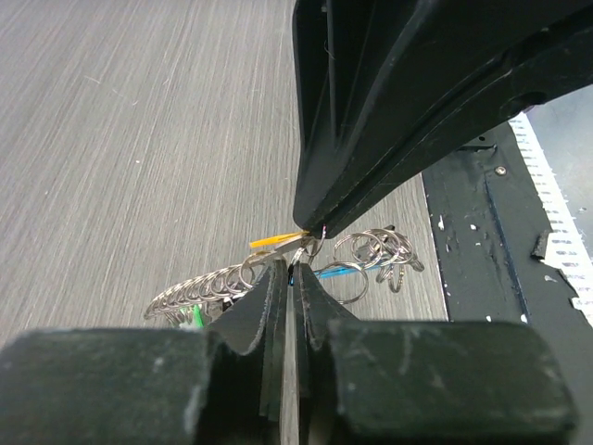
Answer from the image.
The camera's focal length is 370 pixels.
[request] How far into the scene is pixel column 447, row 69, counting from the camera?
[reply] 7.4 centimeters or so.
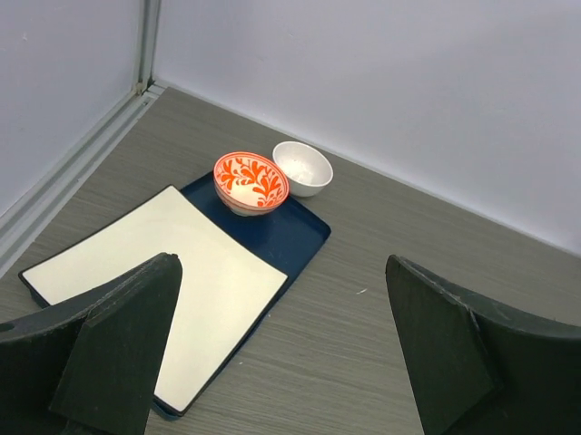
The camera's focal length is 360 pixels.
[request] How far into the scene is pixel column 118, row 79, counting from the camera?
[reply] 60.2 centimeters or so.
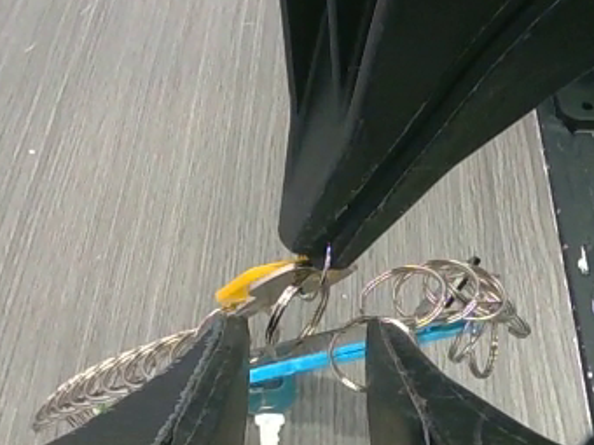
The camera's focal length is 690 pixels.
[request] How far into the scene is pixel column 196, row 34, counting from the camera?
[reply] 45.3 centimeters or so.
